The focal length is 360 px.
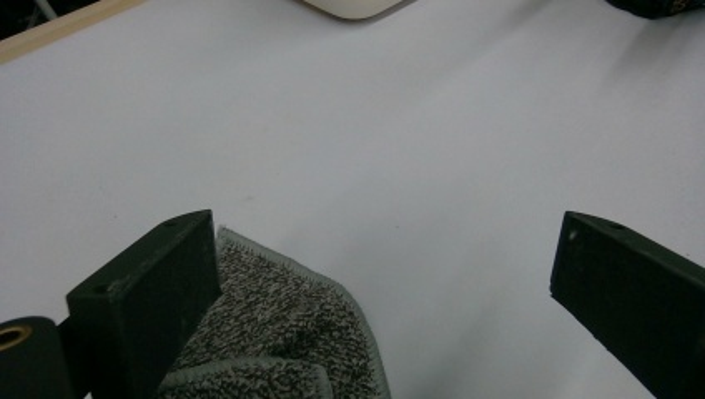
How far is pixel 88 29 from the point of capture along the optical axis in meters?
0.317

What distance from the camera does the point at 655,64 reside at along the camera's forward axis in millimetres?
255

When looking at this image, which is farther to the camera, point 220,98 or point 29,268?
point 220,98

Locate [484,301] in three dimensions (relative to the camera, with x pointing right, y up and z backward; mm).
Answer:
(59, -45, -161)

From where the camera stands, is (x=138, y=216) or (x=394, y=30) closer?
(x=138, y=216)

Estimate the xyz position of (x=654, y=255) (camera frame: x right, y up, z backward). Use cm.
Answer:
(5.9, -1.1, -7.1)

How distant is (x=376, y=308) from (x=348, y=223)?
4.7cm

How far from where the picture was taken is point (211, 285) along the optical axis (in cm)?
9.0

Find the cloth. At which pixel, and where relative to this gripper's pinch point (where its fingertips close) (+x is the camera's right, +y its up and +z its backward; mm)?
[283,325], offset (-38, -44, -35)

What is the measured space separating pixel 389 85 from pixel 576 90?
126mm

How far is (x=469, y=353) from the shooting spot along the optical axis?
148mm

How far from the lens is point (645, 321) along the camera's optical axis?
0.071 meters

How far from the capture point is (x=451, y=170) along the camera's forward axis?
0.206m

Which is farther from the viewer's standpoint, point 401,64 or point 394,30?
point 394,30

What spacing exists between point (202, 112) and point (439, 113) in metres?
0.159

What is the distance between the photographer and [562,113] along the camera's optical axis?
0.229m

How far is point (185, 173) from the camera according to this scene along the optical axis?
0.697 ft
